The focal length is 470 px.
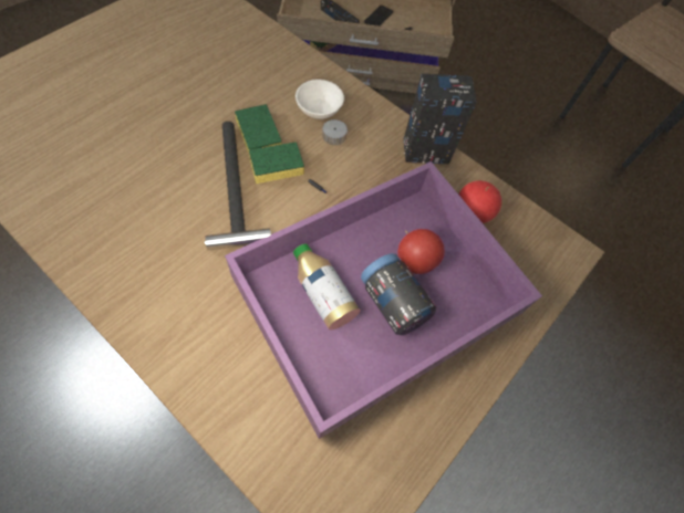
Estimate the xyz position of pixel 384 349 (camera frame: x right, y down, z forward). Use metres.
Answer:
(0.068, 0.150, 0.753)

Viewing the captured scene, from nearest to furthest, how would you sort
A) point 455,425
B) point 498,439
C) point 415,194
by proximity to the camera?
point 455,425 < point 415,194 < point 498,439

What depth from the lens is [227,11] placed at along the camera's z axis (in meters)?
1.110

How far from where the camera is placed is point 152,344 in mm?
733

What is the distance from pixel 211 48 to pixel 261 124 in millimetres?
275

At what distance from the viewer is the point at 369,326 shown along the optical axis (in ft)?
2.525

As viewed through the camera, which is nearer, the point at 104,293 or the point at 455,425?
the point at 455,425

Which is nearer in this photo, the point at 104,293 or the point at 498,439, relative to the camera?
the point at 104,293

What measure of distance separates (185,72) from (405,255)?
2.090 feet

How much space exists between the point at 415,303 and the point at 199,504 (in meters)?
1.161

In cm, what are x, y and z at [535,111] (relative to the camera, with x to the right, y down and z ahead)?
(97.2, -73.2, 236.4)

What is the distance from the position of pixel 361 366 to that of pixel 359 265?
0.176 m

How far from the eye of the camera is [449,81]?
2.670 feet

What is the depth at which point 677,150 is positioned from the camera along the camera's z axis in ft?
7.582

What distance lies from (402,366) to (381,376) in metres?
0.038

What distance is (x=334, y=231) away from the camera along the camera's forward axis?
2.778ft

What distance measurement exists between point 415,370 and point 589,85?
2423 millimetres

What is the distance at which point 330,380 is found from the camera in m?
0.724

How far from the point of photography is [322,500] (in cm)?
65.1

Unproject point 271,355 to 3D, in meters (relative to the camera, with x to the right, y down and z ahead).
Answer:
(-0.110, 0.156, 0.739)

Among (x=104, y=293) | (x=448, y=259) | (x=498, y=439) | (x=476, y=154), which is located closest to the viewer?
(x=104, y=293)

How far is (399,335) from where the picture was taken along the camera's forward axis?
30.17 inches

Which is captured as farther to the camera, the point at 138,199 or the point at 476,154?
the point at 476,154
